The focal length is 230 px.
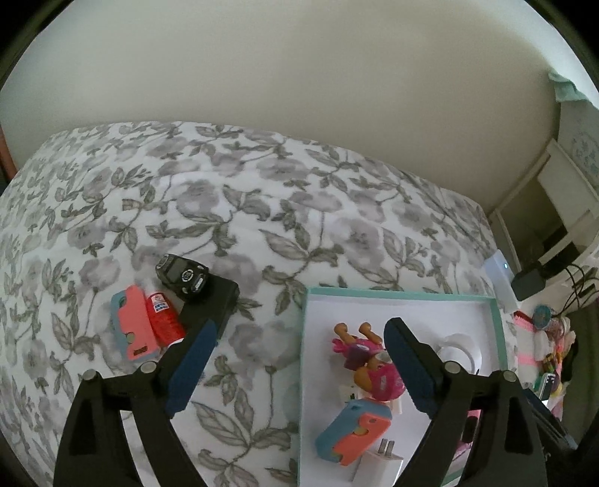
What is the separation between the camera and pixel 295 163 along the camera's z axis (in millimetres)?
337

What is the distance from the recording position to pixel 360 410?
0.133 meters

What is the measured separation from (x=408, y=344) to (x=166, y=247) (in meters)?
0.247

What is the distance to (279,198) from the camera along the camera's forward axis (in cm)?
27.6

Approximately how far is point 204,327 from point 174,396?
0.039m

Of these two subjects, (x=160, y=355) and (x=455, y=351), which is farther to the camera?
(x=455, y=351)

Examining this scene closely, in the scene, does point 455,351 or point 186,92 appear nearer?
point 455,351

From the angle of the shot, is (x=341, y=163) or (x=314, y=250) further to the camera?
(x=341, y=163)

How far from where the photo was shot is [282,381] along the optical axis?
187mm

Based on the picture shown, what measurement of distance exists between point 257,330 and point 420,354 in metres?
0.159

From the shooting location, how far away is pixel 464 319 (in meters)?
0.248

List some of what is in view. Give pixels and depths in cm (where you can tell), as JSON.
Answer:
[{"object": "black key fob", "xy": [182, 275], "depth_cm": 17.3}, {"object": "white plug", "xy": [378, 463]}, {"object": "red bottle", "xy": [163, 317], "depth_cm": 17.6}, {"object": "black charger", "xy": [215, 305], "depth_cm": 18.5}, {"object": "teal-rimmed white tray", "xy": [397, 294], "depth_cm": 22.1}, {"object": "blue-and-orange block", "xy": [354, 431], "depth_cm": 13.3}]

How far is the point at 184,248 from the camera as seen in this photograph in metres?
0.233

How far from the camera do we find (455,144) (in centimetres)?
35.4

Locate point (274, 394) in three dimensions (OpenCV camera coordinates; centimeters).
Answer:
(-2.2, 12.2, 18.0)

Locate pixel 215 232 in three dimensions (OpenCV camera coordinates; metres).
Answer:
(-0.095, -0.029, 0.249)

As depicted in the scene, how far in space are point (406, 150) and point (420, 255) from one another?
24.5 cm

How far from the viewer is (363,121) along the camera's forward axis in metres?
0.365
